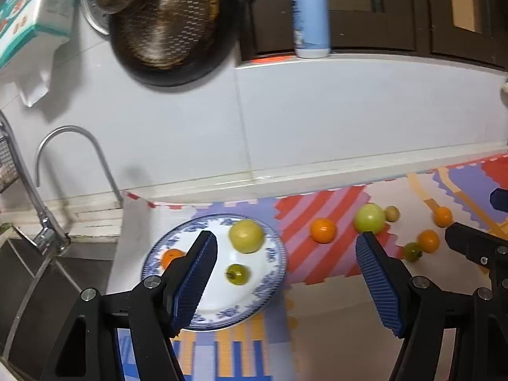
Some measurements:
### Tell me how wide the orange at (322, 228) is. I need it in centimetres. A rough figure will do.
4 cm

### How far is the blue-and-white plate at (227, 304) from the orange at (322, 228) (centimetres)? A rough figure will do.
17 cm

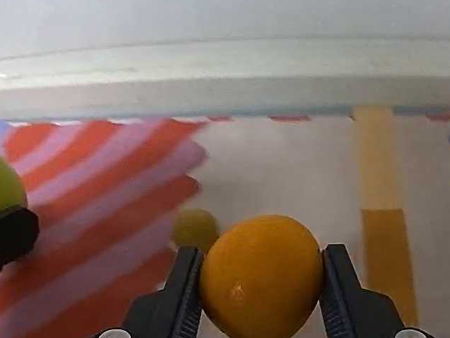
### Tell me how wide the small orange at (260, 277) is. I need it in centimetres. A rough figure will do.
3 cm

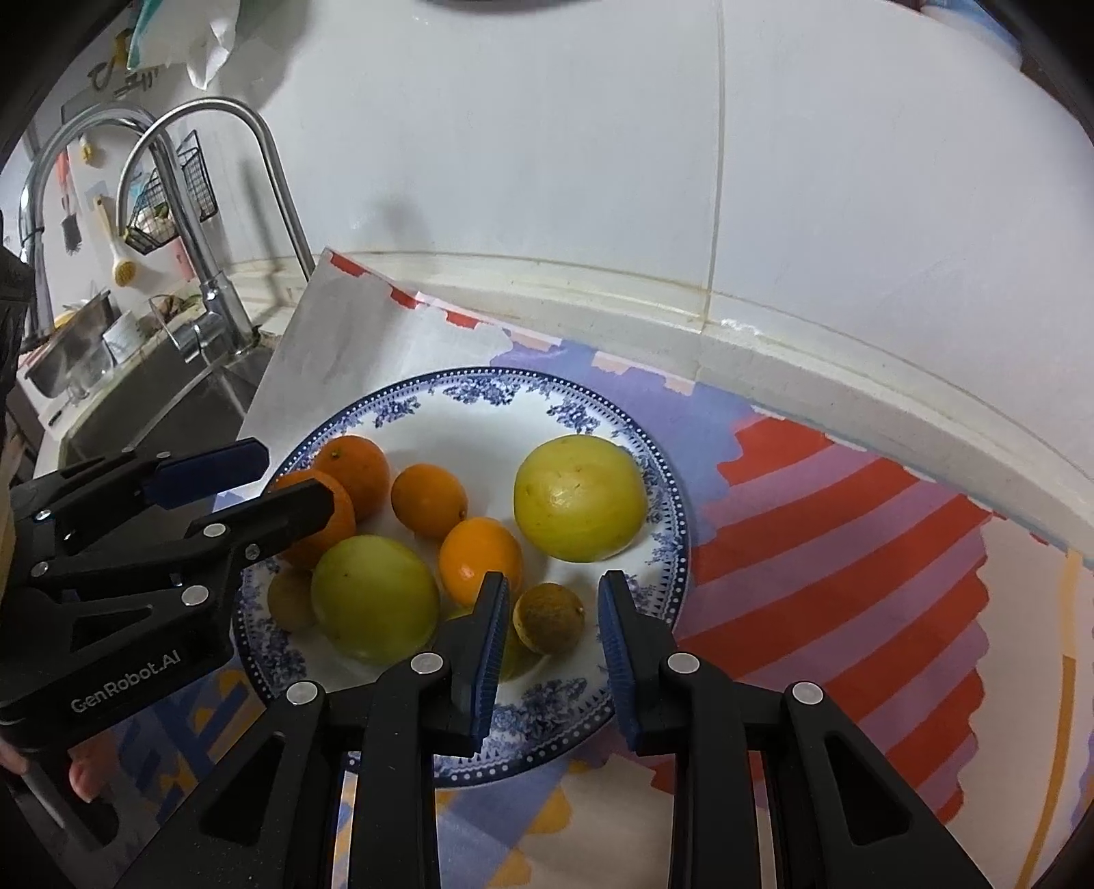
### Tell me how wide the large yellow-green fruit at (579, 492) is. I need it in centimetres. A rough figure will do.
5 cm

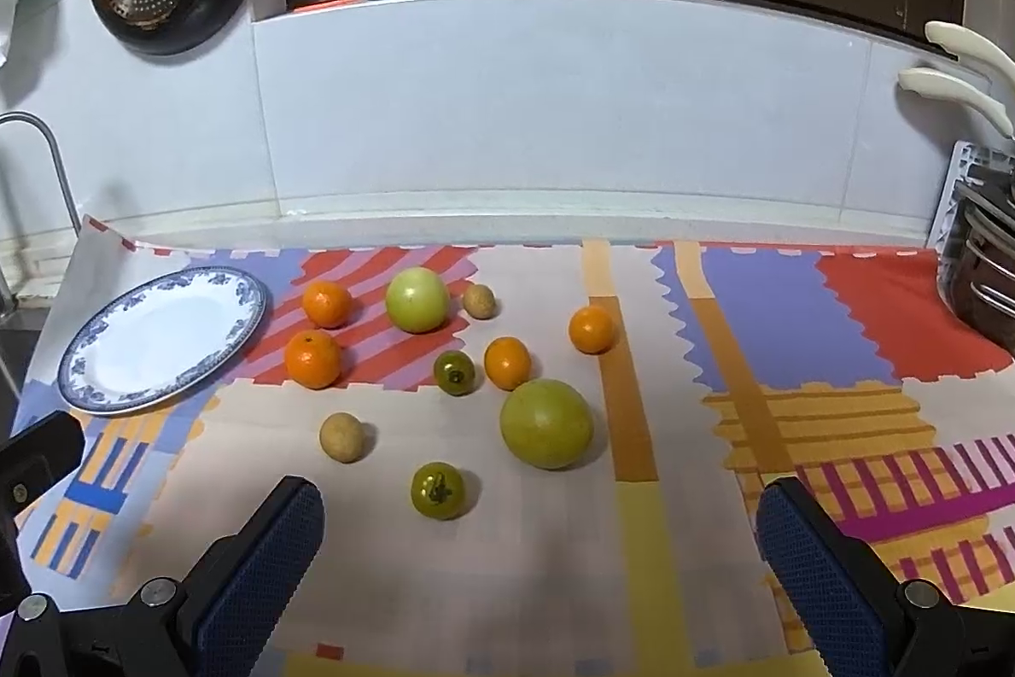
### Tell me how wide the large green apple at (544, 416) is. I need it in centimetres. A rough figure will do.
5 cm

